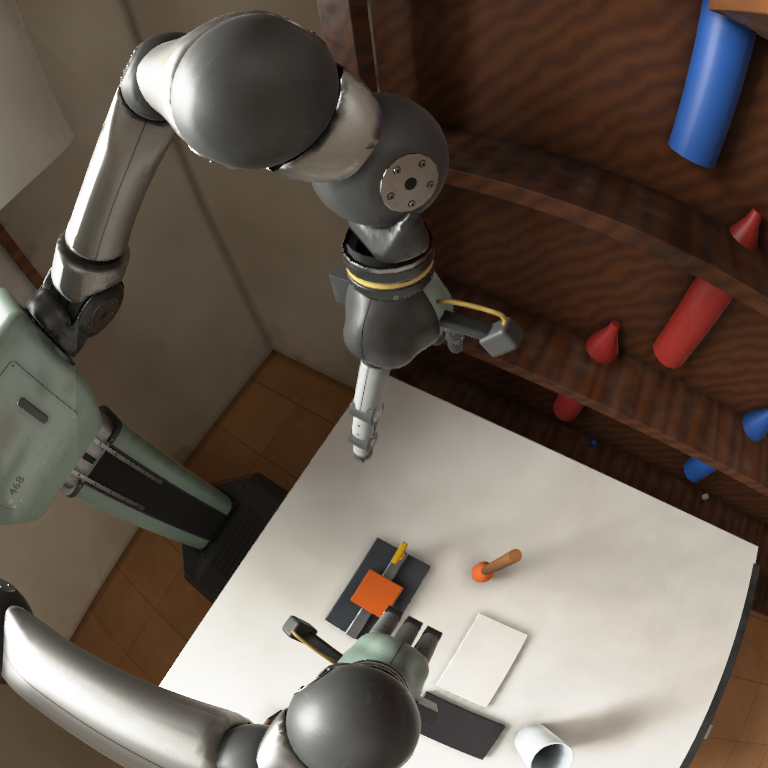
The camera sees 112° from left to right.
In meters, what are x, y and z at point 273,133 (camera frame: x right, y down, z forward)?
(-0.042, -0.096, 0.125)

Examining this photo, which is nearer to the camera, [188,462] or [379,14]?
[379,14]

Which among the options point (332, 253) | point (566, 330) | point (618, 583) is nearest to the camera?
point (618, 583)

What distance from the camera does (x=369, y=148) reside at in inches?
6.01

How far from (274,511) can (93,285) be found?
42.29 inches

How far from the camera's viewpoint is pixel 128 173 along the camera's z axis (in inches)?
12.49

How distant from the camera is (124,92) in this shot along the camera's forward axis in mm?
245

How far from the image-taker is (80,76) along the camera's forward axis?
1.976 ft

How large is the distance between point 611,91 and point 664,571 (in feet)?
2.657

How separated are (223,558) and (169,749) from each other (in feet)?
4.092

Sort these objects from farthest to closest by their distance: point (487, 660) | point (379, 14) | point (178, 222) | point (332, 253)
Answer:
point (178, 222)
point (332, 253)
point (487, 660)
point (379, 14)

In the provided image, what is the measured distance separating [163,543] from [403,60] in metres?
1.919

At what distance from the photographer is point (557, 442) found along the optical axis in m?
0.965

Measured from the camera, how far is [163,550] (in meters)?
1.484

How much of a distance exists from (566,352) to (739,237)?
0.396 meters

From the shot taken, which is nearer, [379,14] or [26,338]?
[26,338]

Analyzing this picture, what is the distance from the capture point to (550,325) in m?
0.734

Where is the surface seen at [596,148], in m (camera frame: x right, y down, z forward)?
(0.296, -0.328, 0.421)

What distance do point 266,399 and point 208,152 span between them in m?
1.810

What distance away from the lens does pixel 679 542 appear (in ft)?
1.920

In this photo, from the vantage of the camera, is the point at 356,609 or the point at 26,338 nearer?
the point at 26,338

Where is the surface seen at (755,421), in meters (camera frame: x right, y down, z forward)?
(0.746, 0.075, 0.534)

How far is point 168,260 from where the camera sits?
122.1 cm
